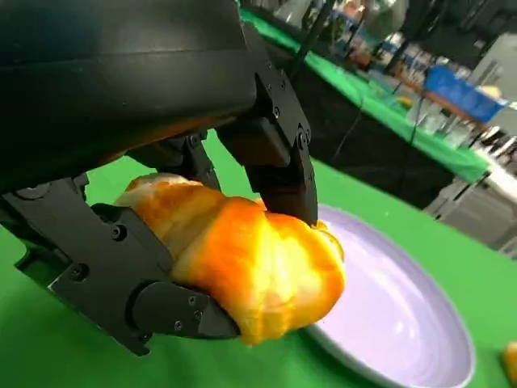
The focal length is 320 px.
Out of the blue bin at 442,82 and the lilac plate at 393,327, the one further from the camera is the blue bin.
